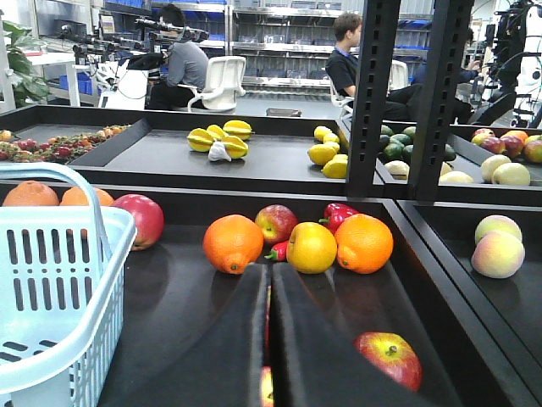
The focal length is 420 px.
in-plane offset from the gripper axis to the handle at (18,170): left: 20.5 centimeters, then down: 4.1 centimeters
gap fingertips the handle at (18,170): 31.6 centimeters
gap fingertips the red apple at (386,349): 34.9 centimeters
